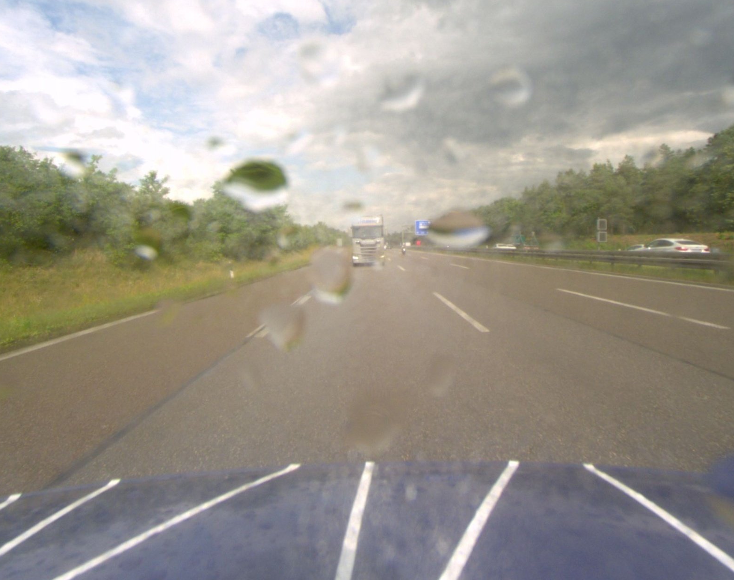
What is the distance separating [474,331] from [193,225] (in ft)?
101

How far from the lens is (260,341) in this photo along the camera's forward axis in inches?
302

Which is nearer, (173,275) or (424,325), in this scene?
(424,325)

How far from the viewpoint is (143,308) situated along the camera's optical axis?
11.8m

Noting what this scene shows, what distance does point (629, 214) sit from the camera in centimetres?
7482

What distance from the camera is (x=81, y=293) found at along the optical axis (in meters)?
16.6

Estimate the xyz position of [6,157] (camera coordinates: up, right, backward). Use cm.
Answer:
(579, -1563, -1813)

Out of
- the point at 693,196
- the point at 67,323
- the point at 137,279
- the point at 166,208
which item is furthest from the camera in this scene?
the point at 693,196

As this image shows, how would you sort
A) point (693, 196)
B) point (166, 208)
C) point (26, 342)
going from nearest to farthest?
point (26, 342)
point (166, 208)
point (693, 196)

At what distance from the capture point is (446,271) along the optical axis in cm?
2372

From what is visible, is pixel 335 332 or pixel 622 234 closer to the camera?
pixel 335 332

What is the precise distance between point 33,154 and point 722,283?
27927mm

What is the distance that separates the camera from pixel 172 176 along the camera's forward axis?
3422 cm

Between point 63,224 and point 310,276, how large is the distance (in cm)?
1181

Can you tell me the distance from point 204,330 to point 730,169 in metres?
61.6

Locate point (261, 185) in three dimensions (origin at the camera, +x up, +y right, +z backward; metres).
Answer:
(11.24, -11.18, -44.57)

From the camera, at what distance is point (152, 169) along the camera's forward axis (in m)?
32.8

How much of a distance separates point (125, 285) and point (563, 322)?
19.6m

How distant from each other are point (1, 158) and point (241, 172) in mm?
24951

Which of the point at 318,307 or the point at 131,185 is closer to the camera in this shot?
the point at 318,307

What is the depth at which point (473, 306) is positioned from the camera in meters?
10.8

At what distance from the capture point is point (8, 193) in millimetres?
15945

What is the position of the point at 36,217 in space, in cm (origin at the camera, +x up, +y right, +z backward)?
(298, -1346, -1728)
